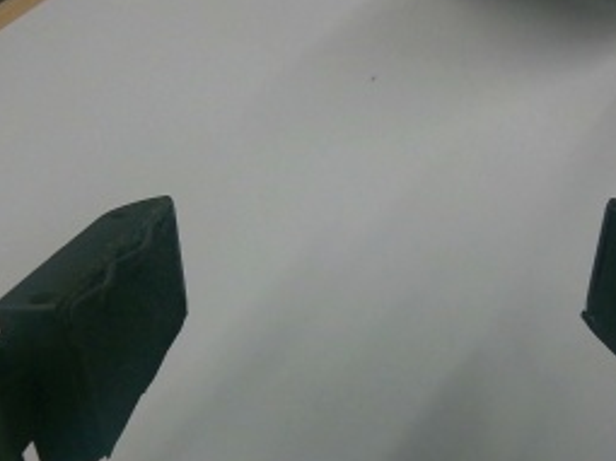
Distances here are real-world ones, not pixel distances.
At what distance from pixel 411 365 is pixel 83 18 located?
0.310 m

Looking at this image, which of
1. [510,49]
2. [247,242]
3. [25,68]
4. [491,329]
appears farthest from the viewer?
[25,68]

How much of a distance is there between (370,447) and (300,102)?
0.492 feet

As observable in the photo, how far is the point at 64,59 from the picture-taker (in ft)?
1.033

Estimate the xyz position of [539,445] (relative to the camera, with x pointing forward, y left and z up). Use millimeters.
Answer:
(122, -57, -53)

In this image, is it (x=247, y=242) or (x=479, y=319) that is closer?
(x=479, y=319)

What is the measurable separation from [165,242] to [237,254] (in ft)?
0.305

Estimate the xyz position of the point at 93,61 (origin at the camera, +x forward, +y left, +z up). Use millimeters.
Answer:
(304, 118, 93)

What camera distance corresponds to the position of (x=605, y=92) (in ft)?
0.615

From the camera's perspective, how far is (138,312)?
8.5 centimetres

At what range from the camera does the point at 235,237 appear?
0.193 m

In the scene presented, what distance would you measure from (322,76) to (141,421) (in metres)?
0.160

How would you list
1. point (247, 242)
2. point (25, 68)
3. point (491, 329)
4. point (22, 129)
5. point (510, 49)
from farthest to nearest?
point (25, 68), point (22, 129), point (510, 49), point (247, 242), point (491, 329)

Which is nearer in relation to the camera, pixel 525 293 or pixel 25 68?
pixel 525 293

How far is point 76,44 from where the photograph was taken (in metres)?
0.322

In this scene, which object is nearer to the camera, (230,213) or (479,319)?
(479,319)

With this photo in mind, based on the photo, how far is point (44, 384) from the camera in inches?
2.83

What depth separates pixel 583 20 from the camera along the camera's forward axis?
0.216 meters

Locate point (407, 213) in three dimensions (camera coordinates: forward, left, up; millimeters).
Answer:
(178, -34, 6)

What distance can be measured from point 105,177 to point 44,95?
93 millimetres

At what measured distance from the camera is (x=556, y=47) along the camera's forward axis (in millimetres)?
210

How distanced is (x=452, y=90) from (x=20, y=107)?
0.227 metres

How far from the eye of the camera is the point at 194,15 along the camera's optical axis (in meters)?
0.305
